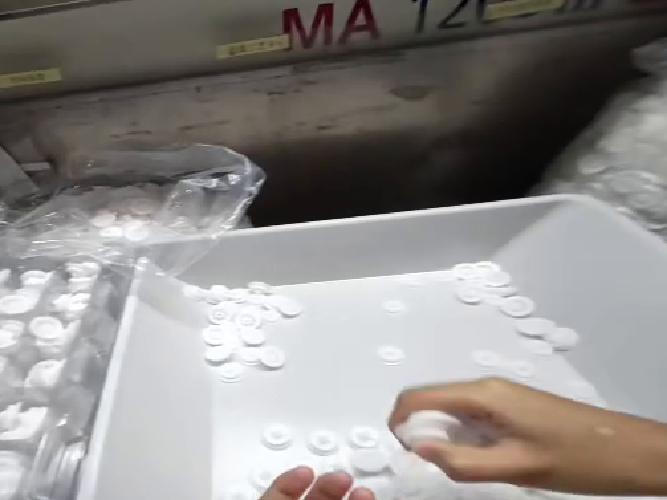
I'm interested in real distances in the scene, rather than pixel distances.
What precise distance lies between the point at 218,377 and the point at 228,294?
142mm

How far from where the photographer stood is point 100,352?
0.302 m

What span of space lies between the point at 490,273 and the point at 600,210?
0.122 m

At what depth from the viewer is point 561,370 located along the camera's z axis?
0.421 meters

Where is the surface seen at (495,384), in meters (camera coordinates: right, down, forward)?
(0.078, 0.091, 0.232)

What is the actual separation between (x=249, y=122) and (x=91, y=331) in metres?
0.378

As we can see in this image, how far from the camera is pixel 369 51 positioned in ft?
1.722

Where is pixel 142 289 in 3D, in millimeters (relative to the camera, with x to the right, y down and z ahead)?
(-196, 52, 402)

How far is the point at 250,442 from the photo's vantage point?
12.71 inches

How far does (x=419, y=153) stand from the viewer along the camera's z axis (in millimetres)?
648

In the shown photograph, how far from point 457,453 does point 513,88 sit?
1.827 ft

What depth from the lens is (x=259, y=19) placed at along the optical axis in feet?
1.573

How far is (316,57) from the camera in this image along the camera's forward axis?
1.664 ft

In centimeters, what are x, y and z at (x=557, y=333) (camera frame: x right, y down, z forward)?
(19.8, 10.6, 44.8)

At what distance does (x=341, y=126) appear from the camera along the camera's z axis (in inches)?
22.44

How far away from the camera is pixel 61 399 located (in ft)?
0.818
